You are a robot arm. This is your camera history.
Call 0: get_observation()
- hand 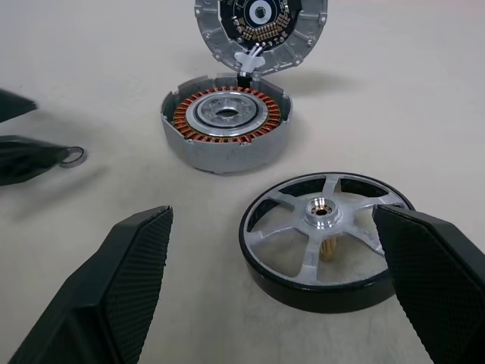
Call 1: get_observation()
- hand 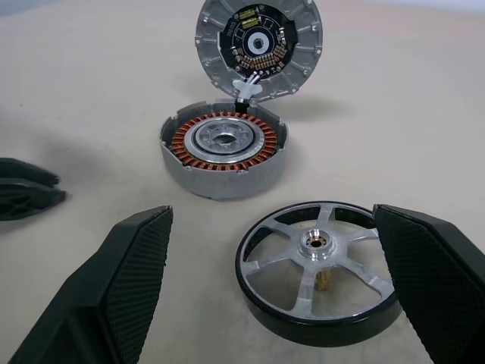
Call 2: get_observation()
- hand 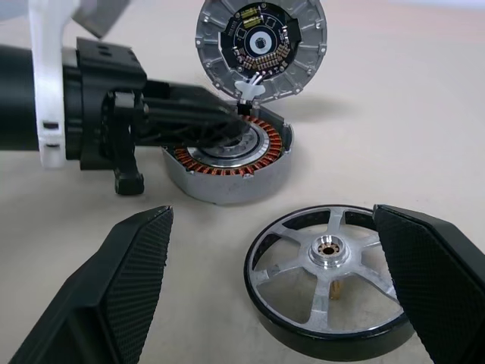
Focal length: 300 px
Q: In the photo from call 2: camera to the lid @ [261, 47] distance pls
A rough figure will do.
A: 211 mm.
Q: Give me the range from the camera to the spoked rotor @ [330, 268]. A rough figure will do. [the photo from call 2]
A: 130 mm.
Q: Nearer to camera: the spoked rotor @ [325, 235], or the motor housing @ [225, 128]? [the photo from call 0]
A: The spoked rotor.
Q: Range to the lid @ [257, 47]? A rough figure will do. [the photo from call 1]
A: 225 mm.
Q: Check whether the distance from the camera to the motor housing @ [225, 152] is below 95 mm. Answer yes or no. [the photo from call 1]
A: No.
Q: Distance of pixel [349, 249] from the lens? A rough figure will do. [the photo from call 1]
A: 163 mm.
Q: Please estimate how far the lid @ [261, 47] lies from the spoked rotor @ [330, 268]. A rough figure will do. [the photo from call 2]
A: 159 mm.
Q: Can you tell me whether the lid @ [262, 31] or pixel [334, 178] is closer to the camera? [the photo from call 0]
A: Pixel [334, 178].
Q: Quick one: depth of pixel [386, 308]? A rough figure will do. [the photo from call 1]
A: 111 mm.
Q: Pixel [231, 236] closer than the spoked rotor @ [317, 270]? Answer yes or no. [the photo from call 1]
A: No.
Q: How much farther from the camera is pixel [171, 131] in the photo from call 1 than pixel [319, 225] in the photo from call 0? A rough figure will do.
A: 91 mm.
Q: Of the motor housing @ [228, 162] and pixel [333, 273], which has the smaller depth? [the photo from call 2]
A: Pixel [333, 273].
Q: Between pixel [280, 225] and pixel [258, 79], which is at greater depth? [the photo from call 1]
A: Pixel [258, 79].
